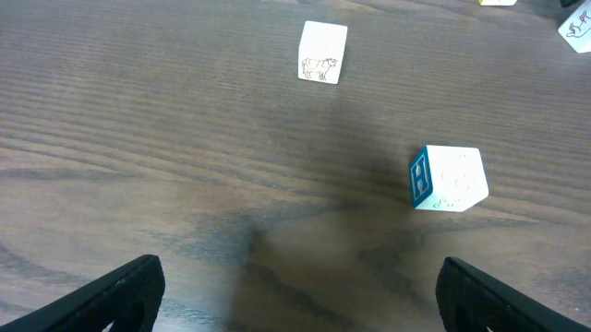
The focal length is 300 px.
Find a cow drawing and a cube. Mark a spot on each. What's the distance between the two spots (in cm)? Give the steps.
Cow drawing: pixel (312, 65), depth: about 21.4 cm
Cube: pixel (446, 170), depth: about 16.5 cm
Offset across the image: about 10.3 cm
Depth offset = 21.4 - 16.5 = 4.9 cm
Distance = sqrt(offset across the image^2 + depth offset^2) = sqrt(10.3^2 + 4.9^2) = 11.4 cm
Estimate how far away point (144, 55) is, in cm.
23.5
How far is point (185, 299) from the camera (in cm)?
16.5
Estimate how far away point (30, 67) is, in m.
0.23
